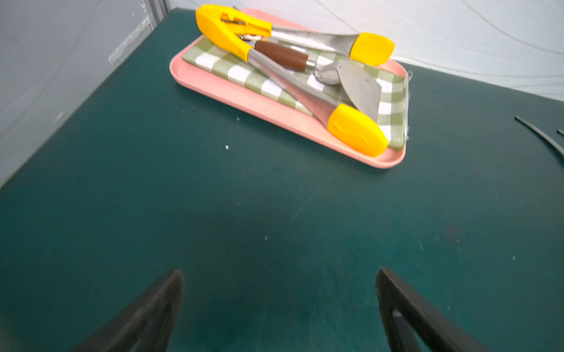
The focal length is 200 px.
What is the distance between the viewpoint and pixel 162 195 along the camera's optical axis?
0.573 feet

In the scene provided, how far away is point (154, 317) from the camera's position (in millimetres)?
74

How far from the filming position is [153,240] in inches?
6.12

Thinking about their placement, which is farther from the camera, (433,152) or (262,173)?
(433,152)

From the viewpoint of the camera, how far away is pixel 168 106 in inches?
8.90

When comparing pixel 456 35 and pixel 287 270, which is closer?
pixel 287 270

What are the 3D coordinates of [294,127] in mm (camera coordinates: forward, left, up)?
(218, -16, 46)

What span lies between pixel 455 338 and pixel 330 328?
10.1 cm

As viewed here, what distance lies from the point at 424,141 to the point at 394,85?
3.58 inches

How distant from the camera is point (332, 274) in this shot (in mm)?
160

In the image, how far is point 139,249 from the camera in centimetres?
15.1

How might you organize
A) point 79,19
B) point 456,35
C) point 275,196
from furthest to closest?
point 456,35
point 79,19
point 275,196

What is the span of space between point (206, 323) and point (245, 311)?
1.04 inches

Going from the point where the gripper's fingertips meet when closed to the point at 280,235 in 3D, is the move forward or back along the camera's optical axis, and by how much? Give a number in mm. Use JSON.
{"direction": "forward", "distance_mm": 75}

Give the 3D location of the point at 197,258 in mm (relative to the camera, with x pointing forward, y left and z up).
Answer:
(153, 64, -63)

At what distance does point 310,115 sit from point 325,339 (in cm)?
19.5

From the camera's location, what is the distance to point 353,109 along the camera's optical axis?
0.663 feet

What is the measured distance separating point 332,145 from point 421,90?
23.7cm

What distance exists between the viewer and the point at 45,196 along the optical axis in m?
0.163

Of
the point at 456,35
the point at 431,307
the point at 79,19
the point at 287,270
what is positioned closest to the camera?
the point at 431,307

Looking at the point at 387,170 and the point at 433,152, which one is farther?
the point at 433,152

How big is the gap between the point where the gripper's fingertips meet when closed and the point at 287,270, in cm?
6.6

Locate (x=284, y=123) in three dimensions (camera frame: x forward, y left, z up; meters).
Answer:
(0.219, -0.005, 0.049)

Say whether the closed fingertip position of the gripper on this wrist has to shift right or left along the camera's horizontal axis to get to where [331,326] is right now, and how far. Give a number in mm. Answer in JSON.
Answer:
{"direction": "right", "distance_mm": 37}

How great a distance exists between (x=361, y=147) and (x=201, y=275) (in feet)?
0.613

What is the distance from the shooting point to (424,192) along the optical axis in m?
0.215

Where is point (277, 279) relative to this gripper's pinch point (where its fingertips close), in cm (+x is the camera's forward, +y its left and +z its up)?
(5.7, 0.2, -2.8)
